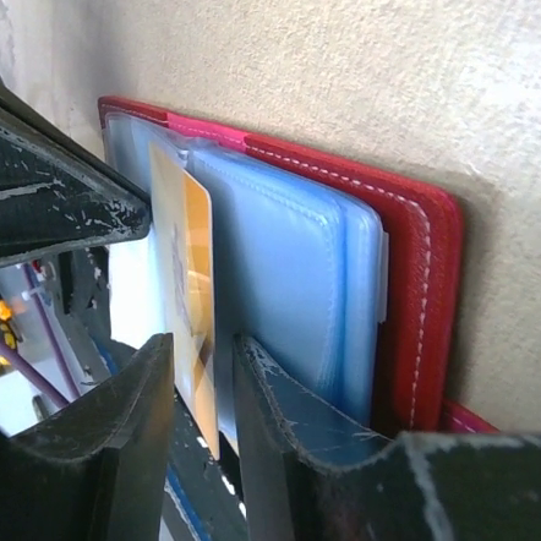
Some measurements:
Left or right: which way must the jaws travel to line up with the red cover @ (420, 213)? right
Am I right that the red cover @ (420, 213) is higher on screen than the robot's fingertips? yes
